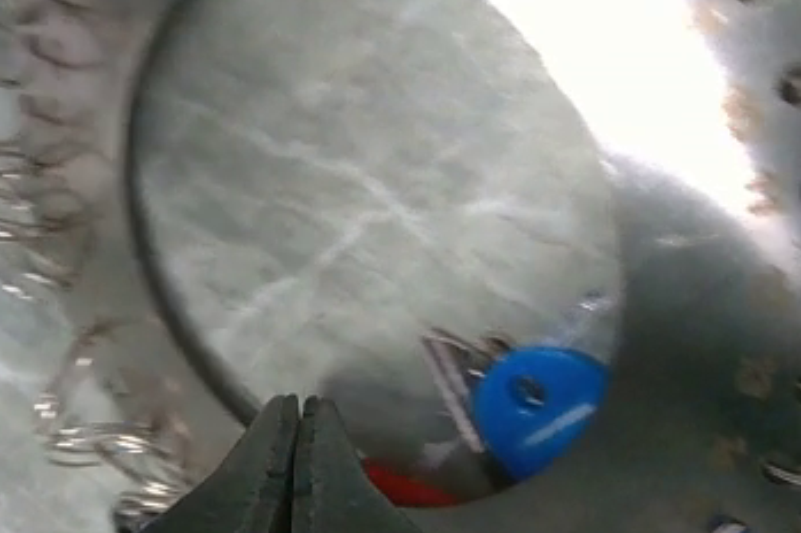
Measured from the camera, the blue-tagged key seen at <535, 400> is 12.9 cm away.
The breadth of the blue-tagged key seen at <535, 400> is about 1.5 cm.
